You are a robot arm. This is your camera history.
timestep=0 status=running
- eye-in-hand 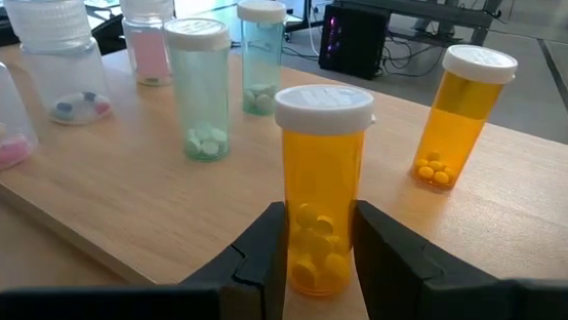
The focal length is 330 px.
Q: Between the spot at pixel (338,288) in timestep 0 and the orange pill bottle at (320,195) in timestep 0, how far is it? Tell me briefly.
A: 35mm
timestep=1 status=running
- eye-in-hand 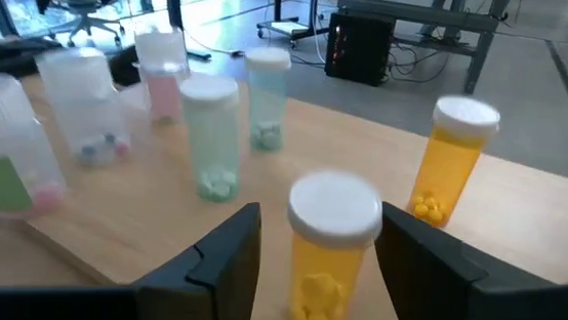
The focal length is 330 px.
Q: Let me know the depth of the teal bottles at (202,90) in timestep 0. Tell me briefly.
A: Maybe 145mm.
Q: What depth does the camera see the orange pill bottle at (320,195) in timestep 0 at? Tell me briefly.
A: Its depth is about 91mm.
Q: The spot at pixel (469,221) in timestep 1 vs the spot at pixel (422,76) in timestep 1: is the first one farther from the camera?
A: Nope.
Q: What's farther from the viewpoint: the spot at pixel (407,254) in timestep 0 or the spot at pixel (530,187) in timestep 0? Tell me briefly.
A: That's the spot at pixel (530,187) in timestep 0.
